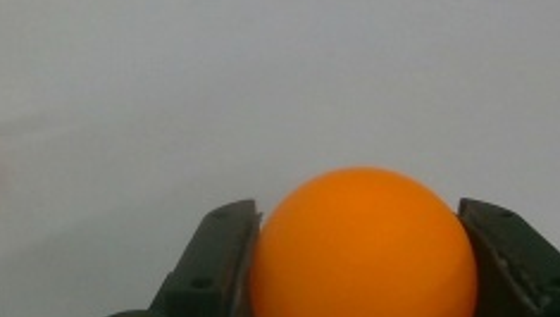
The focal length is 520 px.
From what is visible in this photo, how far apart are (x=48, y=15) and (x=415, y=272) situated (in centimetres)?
24.0

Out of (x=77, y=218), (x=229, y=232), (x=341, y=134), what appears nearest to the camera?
(x=229, y=232)

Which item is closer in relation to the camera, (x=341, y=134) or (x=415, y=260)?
(x=415, y=260)

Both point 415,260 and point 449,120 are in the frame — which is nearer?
point 415,260

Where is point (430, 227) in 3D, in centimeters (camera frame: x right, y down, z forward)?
(2.1, 1.0, 7.0)

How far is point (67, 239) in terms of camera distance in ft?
0.614

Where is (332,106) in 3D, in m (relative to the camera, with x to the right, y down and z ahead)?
(0.025, -0.024, 0.247)

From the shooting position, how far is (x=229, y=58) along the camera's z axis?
0.255 metres

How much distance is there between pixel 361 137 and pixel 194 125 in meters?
0.075

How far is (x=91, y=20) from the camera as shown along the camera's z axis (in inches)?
10.12

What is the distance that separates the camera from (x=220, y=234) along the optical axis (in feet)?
0.293

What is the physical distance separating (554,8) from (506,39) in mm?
58

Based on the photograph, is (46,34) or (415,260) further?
(46,34)

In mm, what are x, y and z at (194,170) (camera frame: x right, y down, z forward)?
(-35, 5, 213)

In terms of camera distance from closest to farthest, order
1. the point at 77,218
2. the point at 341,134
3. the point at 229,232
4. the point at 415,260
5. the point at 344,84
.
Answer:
the point at 415,260
the point at 229,232
the point at 77,218
the point at 341,134
the point at 344,84

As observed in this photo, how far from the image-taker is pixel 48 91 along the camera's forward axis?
0.227 metres

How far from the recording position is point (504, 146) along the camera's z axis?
0.249m

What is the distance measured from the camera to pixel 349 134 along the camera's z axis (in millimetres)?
238

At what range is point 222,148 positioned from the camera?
222mm

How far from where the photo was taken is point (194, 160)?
216 mm

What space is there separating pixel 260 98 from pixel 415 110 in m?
0.076

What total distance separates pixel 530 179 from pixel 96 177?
0.192m

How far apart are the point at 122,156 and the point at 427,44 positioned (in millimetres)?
173
